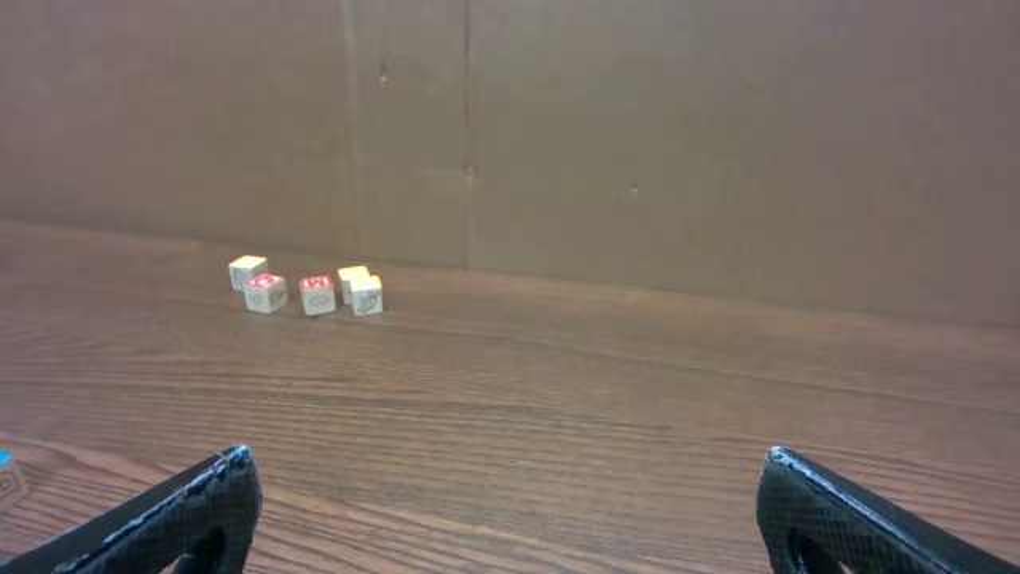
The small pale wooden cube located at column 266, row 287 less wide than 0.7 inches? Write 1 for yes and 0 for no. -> 0
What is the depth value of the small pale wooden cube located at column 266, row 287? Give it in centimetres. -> ~52.9 centimetres.
